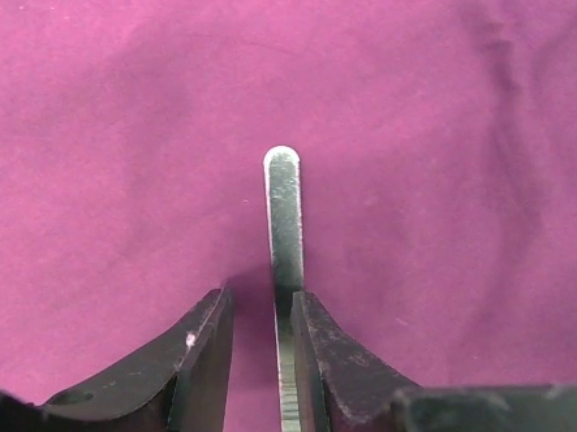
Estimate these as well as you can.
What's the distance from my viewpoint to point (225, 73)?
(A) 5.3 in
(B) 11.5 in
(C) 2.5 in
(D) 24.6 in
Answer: (A) 5.3 in
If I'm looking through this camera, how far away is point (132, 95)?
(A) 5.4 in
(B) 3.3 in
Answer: (A) 5.4 in
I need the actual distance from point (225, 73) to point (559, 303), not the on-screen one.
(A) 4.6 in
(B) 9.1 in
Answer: (A) 4.6 in
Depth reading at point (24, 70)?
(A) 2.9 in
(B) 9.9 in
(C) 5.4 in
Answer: (C) 5.4 in
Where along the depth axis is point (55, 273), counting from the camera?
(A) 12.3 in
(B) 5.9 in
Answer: (B) 5.9 in
